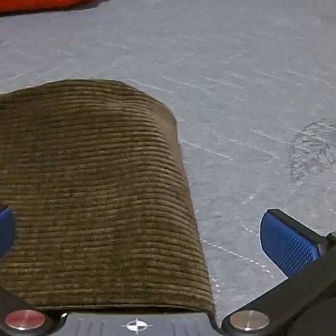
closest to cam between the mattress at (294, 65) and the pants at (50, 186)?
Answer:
Going with the pants.
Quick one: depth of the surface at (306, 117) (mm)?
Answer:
Estimated at 524 mm.
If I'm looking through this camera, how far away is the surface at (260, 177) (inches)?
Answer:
About 17.3 in from the camera.
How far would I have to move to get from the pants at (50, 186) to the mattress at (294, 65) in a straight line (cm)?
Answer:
Somewhere around 48.7 cm.
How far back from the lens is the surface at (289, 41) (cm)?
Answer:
70.5 cm.
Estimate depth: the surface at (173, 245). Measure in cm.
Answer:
I'd estimate 30.4 cm.
